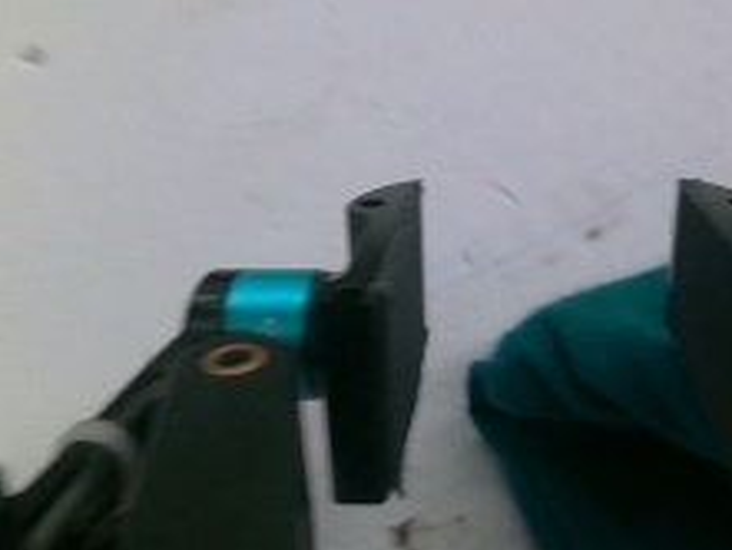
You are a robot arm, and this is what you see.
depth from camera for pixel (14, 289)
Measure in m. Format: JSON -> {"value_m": 0.163}
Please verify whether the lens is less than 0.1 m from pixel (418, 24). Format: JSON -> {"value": false}
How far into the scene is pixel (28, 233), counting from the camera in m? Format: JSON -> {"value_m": 0.171}
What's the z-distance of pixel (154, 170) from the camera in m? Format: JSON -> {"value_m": 0.179}
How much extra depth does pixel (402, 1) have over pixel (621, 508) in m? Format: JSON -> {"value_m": 0.105}
